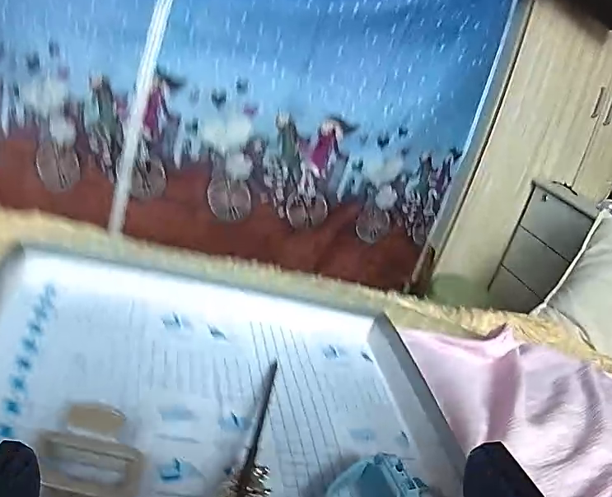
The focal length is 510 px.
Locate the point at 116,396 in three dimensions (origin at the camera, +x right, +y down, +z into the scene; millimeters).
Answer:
(-126, 98, 312)

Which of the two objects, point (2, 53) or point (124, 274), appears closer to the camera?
point (124, 274)

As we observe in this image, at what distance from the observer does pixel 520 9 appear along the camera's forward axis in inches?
43.72

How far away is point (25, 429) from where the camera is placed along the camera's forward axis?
10.12 inches

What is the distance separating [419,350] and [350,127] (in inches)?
25.79

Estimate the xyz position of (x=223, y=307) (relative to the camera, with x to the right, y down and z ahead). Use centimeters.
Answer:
(-7.4, 5.3, 44.7)

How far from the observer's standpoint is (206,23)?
898mm

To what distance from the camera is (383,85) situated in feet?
3.396

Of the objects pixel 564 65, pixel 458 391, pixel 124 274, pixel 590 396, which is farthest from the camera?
pixel 564 65

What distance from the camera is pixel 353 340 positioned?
48.7 centimetres

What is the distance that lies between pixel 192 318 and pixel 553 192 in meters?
1.156

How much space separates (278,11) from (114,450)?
35.30 inches

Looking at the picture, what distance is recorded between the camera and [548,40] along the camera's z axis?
115.8 cm

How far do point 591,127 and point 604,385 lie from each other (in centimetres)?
98.9

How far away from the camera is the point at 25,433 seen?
25.5 centimetres

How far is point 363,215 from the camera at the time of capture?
1.181 meters

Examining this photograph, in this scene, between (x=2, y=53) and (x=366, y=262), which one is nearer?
(x=2, y=53)

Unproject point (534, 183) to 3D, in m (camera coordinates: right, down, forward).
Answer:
(0.648, -0.193, 1.322)

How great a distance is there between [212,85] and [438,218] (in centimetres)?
67.8

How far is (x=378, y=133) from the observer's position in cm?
108.5

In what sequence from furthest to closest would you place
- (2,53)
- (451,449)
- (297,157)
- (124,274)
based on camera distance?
(297,157) > (2,53) > (124,274) > (451,449)

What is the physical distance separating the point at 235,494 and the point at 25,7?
0.947 meters

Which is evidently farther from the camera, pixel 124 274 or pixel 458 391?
pixel 458 391
